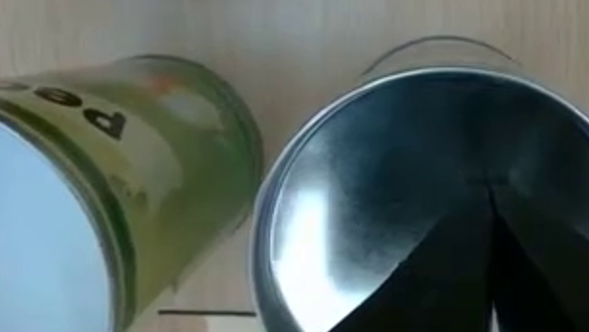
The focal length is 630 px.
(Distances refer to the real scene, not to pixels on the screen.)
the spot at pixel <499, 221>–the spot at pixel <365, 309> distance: 3.1 cm
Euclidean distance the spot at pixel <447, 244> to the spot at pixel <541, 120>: 4.0 cm
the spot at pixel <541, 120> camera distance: 10.6 cm
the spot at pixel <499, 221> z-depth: 8.7 cm
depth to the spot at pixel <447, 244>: 8.0 cm
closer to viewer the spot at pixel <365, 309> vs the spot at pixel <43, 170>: The spot at pixel <365, 309>
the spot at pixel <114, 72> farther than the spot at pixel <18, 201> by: 5.3 cm
